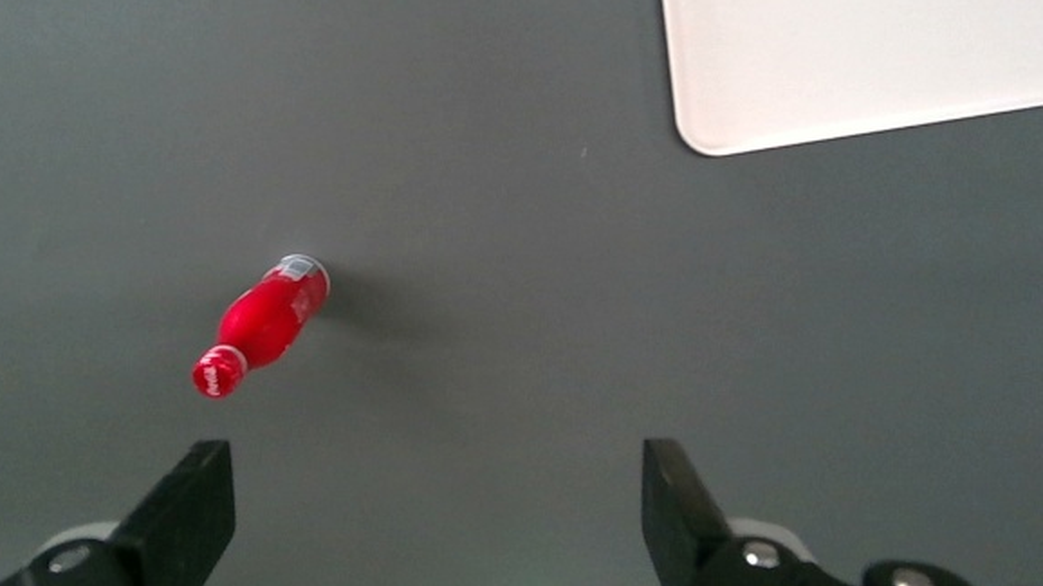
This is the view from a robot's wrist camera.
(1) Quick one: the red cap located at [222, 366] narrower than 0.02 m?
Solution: No
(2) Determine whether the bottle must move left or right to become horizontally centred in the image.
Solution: Right
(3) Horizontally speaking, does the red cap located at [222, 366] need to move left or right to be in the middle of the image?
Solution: Right
